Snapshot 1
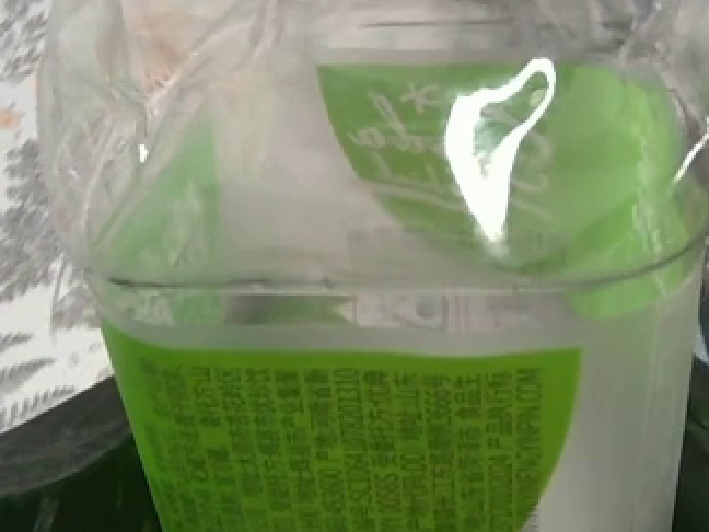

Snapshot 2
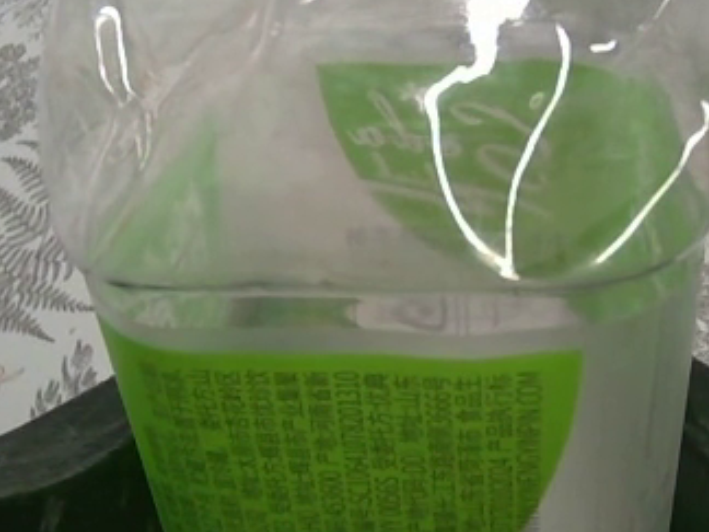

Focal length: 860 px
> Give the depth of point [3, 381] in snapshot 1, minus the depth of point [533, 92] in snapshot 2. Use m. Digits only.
0.377
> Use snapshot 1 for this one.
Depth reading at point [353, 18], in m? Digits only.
0.064
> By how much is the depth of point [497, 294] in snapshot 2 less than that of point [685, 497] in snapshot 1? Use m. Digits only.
0.020
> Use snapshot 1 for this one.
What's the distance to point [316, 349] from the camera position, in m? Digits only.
0.066
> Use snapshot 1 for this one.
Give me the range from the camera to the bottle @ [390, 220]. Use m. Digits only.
0.064
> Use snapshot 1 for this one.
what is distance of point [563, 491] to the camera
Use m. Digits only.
0.073
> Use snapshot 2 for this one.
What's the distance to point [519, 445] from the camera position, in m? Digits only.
0.067
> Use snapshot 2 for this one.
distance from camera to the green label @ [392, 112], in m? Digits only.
0.064
